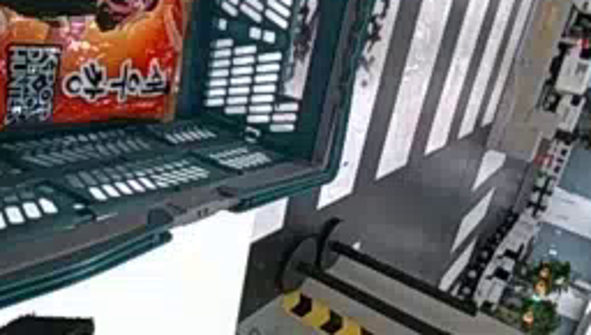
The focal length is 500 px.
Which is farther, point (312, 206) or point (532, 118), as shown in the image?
point (532, 118)

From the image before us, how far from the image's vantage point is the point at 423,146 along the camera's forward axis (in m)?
3.970

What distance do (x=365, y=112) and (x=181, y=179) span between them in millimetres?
2511

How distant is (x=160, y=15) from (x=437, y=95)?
3662mm

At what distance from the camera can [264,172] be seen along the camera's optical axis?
0.375 m

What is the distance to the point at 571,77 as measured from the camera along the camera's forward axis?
806.9 cm

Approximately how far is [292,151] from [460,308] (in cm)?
249.9

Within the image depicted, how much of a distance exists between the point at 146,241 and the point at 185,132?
7.24 inches

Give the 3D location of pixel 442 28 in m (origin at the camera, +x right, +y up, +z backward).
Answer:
(0.970, 0.920, -3.329)

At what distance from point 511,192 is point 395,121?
8.783 m

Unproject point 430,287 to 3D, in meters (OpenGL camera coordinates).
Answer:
(0.723, -0.645, -2.700)

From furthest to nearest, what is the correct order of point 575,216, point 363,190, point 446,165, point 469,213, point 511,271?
point 575,216, point 511,271, point 469,213, point 446,165, point 363,190

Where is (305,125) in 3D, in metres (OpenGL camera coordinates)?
(0.008, 0.034, -0.413)

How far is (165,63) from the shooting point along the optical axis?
378mm

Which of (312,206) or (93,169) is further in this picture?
(312,206)

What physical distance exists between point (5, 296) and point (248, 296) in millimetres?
2251

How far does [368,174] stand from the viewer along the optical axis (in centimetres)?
314.5

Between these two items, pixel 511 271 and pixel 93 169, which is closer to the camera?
pixel 93 169

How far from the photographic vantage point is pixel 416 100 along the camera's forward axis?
135.09 inches

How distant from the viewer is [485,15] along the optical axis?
4144 millimetres

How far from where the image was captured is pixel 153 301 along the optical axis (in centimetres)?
54.0

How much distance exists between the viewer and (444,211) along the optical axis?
5.573m

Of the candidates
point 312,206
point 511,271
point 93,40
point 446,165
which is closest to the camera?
point 93,40
